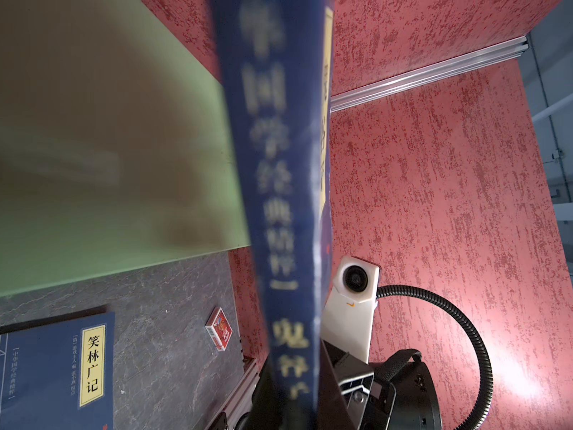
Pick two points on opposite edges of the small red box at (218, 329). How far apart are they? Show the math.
Physical size: about 9.3 cm
Endpoints: (211, 314), (227, 345)
Size in the image = sqrt((227 - 211)^2 + (345 - 314)^2) = 35 px
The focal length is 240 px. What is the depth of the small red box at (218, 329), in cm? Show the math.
Distance from the camera = focal length * physical size / size in the image = 240 * 9.3 / 35 = 63.8 cm
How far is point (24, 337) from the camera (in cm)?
29.1
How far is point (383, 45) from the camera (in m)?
0.563
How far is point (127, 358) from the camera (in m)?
0.414
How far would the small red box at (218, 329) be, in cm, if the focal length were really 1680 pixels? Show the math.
Distance from the camera = focal length * physical size / size in the image = 1680 * 9.3 / 35 = 446.4 cm
